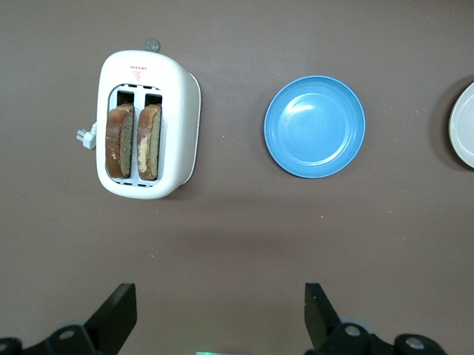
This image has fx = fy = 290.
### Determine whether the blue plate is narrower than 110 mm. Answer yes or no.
no

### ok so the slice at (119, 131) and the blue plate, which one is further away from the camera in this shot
the blue plate

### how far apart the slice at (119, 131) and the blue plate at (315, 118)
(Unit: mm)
368 mm

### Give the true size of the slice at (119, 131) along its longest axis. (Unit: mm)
102 mm

